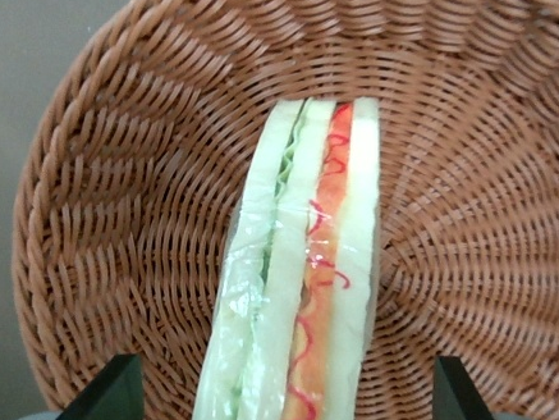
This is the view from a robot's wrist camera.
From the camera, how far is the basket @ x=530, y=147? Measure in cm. 22.4 centimetres
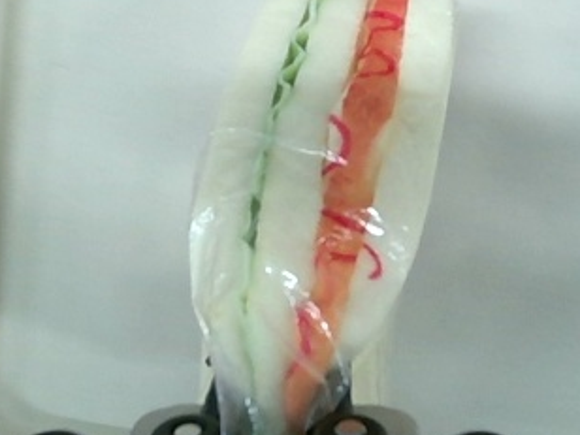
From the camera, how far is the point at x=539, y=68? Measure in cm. 25.1 centimetres
